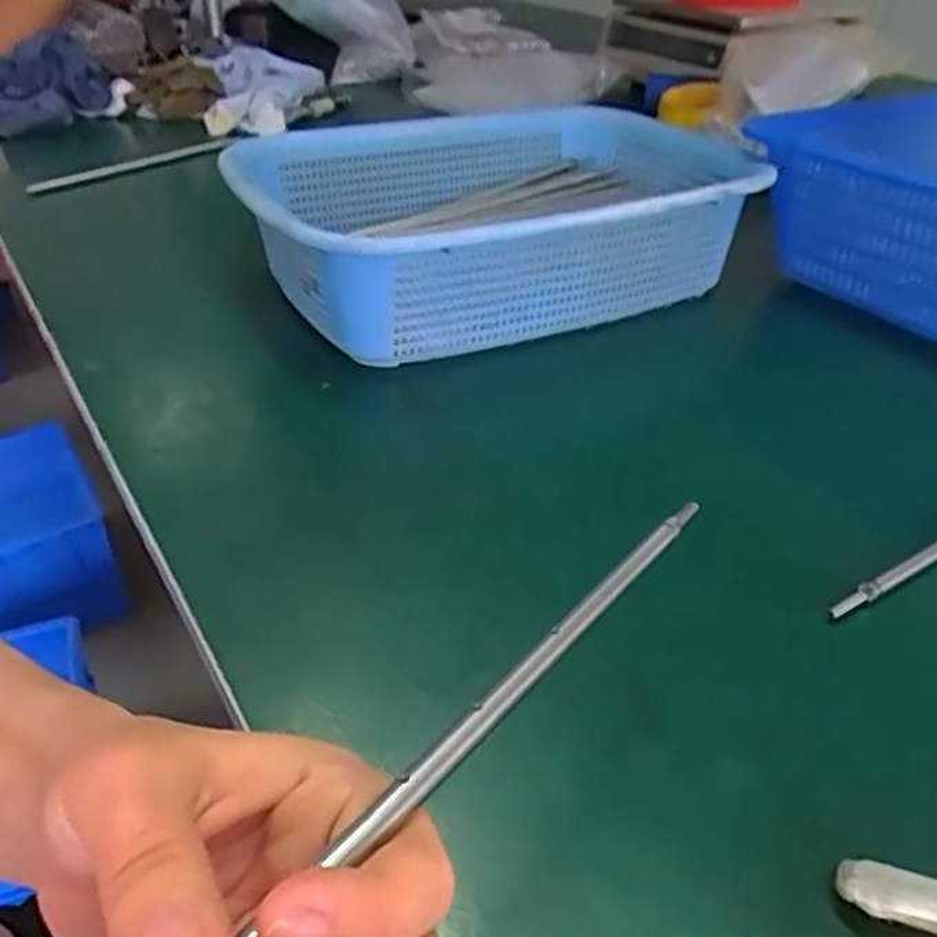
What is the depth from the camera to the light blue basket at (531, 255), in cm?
58.3
